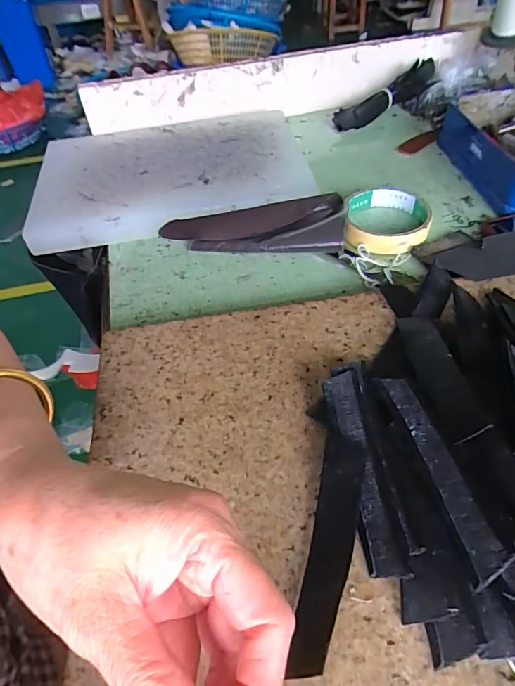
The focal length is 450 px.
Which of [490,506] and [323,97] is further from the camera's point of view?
[323,97]

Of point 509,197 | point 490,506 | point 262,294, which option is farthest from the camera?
point 509,197

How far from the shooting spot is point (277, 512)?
0.250m

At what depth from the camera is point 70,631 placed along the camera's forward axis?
138 millimetres

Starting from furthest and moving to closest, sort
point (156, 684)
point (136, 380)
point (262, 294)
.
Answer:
1. point (262, 294)
2. point (136, 380)
3. point (156, 684)

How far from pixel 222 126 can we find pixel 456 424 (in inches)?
18.92

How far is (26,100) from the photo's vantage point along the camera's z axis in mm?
2178

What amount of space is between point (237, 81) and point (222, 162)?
156 millimetres

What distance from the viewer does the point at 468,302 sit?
0.335 m

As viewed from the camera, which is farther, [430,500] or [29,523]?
[430,500]

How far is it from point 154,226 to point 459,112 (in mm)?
388

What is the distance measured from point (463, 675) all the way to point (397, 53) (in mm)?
717

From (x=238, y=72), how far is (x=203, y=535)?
0.596 meters

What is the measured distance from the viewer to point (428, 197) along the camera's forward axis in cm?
48.3

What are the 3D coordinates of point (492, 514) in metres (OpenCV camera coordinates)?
(0.113, 0.082, 0.216)

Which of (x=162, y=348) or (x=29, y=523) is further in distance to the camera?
(x=162, y=348)

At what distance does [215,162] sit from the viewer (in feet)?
1.675

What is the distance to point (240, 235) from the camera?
0.438m

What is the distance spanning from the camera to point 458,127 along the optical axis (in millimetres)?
542

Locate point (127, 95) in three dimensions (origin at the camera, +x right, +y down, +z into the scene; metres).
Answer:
(-0.164, -0.313, 0.565)

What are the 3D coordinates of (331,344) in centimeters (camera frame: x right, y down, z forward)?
(5.4, 0.1, 32.9)

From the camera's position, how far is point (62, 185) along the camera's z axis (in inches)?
19.25

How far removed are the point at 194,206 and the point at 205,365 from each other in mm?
204
